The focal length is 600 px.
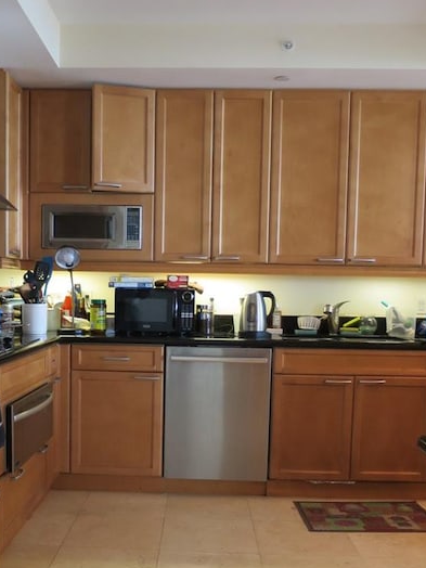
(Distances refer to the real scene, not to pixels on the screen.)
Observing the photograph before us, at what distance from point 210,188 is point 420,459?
1952mm

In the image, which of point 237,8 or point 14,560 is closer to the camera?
point 14,560

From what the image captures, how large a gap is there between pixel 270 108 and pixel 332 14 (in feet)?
1.91

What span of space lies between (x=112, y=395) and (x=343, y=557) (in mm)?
1457

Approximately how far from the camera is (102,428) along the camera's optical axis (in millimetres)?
3247

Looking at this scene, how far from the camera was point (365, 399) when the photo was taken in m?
3.35

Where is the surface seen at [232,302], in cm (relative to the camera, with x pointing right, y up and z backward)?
(12, -13, -392)

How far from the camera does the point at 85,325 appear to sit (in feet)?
11.8

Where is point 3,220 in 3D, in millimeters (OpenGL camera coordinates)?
(-1160, 350, -3270)

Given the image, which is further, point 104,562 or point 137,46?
point 137,46

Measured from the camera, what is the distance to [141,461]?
10.7 ft

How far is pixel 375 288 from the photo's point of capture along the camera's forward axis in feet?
13.2

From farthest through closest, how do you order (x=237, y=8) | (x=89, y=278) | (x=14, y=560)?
(x=89, y=278) → (x=237, y=8) → (x=14, y=560)

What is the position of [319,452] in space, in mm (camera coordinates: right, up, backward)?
(593, -945, -3318)

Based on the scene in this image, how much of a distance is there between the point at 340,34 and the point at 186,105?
902 mm

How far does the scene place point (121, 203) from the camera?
3589 millimetres

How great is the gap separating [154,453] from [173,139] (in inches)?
72.2

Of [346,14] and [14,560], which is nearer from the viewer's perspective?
[14,560]

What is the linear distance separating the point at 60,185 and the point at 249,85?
124cm

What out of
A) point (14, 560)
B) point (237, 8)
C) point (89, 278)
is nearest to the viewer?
point (14, 560)

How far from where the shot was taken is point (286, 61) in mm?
3358

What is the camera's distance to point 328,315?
3.91m

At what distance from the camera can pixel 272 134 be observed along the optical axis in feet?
12.0
